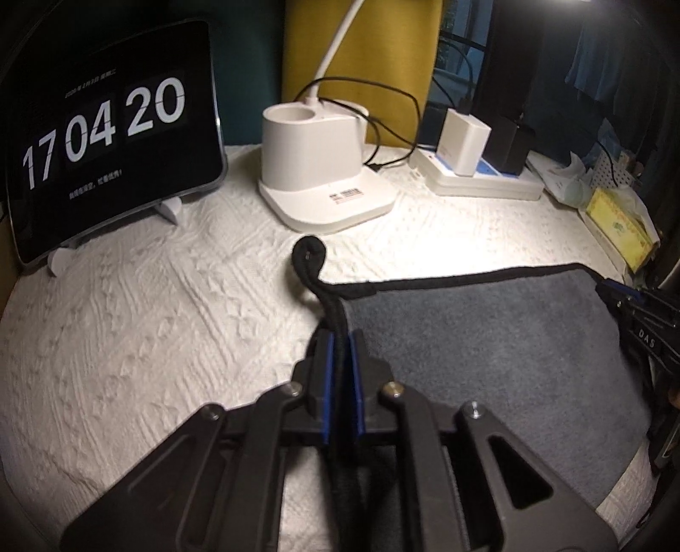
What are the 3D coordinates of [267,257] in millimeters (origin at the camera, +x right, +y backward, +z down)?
(-46, -164, -11)

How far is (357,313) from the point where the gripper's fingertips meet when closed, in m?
0.018

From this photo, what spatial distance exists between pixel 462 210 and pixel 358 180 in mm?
103

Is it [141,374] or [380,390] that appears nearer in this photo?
[380,390]

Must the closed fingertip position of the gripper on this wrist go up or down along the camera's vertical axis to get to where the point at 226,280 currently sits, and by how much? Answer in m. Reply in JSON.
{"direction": "up", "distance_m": 0.031}

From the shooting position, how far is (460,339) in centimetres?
12.9

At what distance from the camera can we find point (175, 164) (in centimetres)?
17.3

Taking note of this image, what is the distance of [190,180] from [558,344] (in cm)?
30.8

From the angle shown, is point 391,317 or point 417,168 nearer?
point 391,317

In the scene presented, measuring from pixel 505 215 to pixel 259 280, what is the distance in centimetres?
24.6

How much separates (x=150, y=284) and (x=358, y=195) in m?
0.169

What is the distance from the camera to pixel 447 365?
0.118 m

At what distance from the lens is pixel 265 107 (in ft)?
0.762

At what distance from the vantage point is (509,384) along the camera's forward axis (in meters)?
0.110

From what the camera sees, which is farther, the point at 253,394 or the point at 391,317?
the point at 391,317

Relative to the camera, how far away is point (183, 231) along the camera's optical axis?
0.173 meters

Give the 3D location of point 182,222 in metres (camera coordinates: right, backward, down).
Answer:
(-0.125, -0.179, -0.042)

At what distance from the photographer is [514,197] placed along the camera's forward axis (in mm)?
258

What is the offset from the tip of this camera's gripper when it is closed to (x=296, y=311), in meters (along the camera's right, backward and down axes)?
(-0.023, -0.011, -0.014)

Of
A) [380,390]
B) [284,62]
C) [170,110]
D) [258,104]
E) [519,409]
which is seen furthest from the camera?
[258,104]

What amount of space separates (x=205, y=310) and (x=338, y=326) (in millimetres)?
77

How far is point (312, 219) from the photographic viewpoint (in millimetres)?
181

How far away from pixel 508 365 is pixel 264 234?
0.585 feet

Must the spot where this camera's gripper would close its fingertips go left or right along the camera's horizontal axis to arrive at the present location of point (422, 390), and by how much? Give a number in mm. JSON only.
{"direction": "right", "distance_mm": 39}

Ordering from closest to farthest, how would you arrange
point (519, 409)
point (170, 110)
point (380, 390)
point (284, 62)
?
point (380, 390) → point (519, 409) → point (170, 110) → point (284, 62)

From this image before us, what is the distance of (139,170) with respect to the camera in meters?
0.159

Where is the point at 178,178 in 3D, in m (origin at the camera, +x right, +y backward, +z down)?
(-0.134, -0.178, -0.080)
